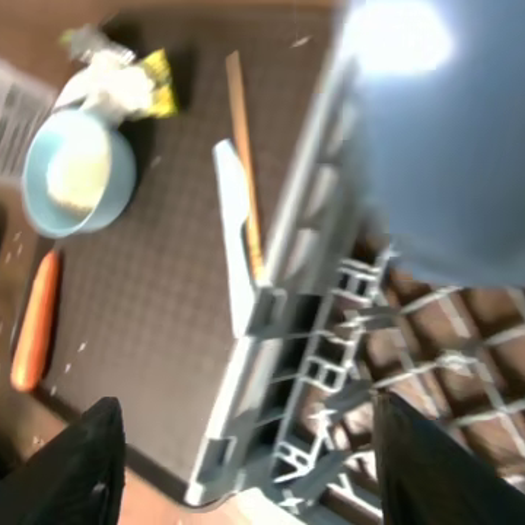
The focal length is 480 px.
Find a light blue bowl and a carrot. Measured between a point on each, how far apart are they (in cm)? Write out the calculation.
Light blue bowl: pixel (72, 124), depth ≈ 44.8 cm
Carrot: pixel (31, 356), depth ≈ 48.0 cm
Difference across the image ≈ 23.3 cm
Depth difference = 48.0 − 44.8 = 3.2 cm
Straight-line distance = √(difference across the image² + depth difference²) = √(23.3² + 3.2²) = 23.5 cm
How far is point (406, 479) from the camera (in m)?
0.080
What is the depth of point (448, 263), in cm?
13.7
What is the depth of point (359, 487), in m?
0.326
